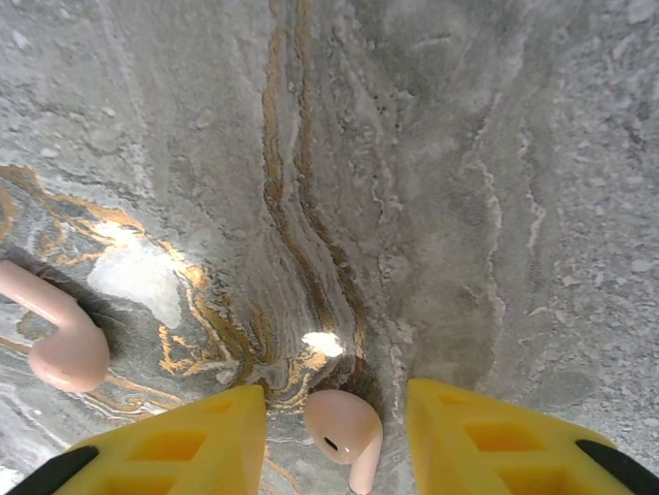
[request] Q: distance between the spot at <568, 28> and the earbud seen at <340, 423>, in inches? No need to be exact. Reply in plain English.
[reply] approx 3 inches
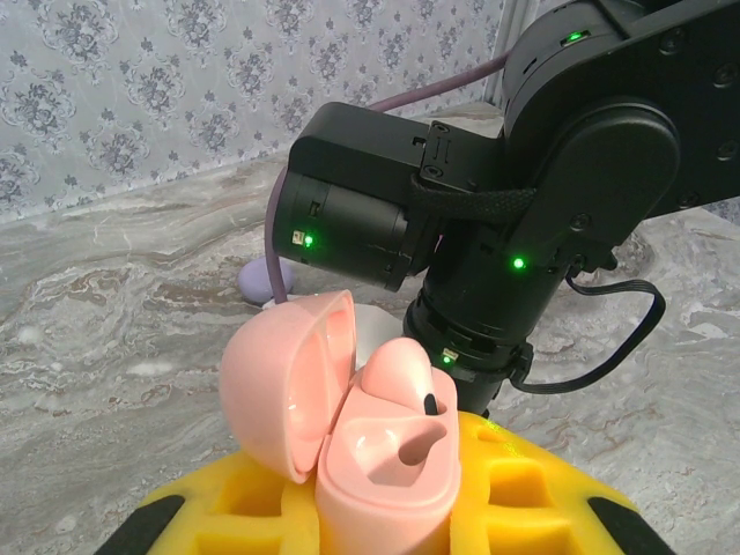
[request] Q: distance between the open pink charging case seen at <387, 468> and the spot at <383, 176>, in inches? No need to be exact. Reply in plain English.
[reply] approx 5 inches
